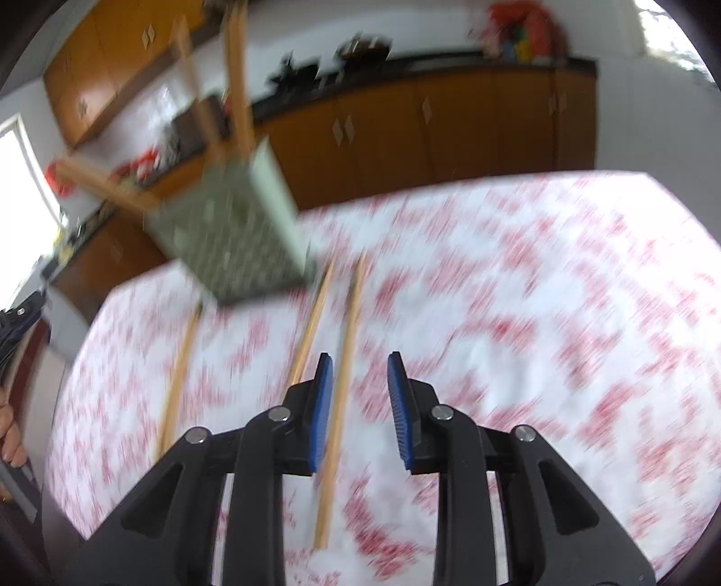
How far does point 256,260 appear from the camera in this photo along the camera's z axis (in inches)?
9.56

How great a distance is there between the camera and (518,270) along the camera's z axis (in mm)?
224

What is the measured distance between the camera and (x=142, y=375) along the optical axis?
25.9 cm

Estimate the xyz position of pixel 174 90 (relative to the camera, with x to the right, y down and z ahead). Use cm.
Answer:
(-132.3, -145.8, 123.0)

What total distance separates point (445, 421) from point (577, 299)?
0.649 ft

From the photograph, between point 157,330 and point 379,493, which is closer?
point 379,493

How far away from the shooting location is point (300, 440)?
0.229ft

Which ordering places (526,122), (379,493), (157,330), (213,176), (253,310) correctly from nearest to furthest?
(379,493) → (213,176) → (253,310) → (157,330) → (526,122)

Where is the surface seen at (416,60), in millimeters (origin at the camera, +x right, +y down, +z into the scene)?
(357, -1456, 1243)

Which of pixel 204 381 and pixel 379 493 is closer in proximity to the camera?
pixel 379 493

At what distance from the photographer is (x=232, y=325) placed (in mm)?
275

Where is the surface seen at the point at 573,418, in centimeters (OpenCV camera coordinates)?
(13.9, 8.0, 12.6)

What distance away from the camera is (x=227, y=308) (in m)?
0.286

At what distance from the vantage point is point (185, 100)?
4.289 ft

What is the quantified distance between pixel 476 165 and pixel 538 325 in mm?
1373

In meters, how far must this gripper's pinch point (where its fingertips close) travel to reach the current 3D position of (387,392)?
0.065

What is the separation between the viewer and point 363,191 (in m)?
1.386

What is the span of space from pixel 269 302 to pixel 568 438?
291mm

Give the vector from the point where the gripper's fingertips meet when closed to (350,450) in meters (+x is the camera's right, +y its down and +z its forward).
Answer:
(-0.007, 0.065, 0.031)

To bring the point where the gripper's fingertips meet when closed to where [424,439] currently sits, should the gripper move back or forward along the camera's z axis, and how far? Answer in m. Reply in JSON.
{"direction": "back", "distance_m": 0.058}

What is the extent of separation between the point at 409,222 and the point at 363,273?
9.4 cm

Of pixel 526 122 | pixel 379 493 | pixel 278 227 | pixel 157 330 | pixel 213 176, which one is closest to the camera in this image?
pixel 379 493

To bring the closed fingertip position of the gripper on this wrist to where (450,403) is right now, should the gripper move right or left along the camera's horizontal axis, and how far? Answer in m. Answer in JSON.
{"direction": "right", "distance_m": 0.059}

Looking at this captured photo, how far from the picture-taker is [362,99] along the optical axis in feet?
3.383

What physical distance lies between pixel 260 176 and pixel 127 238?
6.049ft

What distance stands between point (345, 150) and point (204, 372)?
1.247 m

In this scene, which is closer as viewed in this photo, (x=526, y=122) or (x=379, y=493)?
(x=379, y=493)
